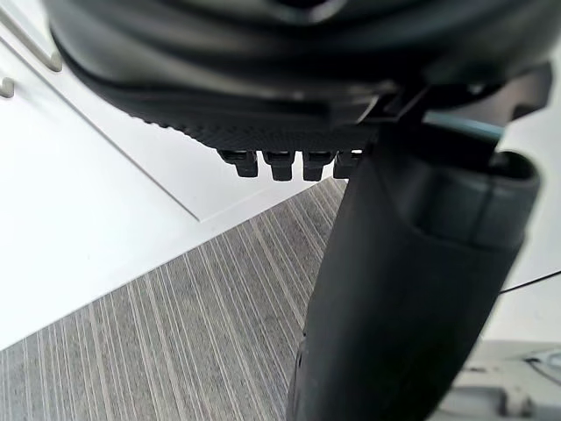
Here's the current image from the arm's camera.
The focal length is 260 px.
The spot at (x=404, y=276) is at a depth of 46 millimetres.
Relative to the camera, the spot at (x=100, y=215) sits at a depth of 486 millimetres.
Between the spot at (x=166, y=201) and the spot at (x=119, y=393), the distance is 456 millimetres.
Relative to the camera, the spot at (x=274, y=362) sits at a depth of 569 millimetres.
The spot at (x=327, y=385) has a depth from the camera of 67 millimetres.
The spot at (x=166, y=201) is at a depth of 534 millimetres.
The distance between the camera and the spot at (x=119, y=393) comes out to 592 millimetres.
